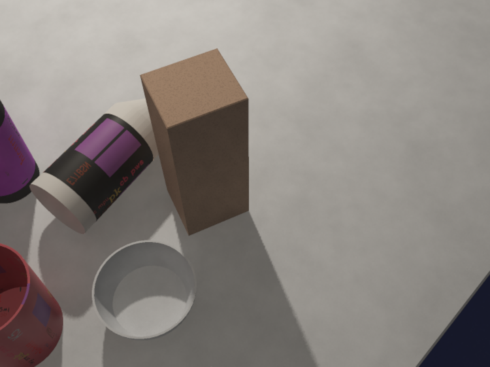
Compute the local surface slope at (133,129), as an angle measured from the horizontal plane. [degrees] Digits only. 29
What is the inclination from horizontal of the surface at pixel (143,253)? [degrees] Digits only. 71
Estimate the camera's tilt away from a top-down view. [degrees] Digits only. 32
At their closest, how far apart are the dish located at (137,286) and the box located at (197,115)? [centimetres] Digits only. 2.8
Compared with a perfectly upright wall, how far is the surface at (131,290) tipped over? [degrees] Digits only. 90
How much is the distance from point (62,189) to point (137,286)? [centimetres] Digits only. 11.0
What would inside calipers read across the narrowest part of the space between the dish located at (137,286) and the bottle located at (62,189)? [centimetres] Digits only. 3.9
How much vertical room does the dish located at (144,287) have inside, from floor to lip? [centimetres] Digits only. 3.0
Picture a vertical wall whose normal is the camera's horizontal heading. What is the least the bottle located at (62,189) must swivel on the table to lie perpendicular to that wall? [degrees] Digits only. 35
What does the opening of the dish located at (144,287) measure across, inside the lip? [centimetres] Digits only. 8.5
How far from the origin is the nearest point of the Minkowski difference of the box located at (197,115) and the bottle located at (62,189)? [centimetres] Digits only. 2.2
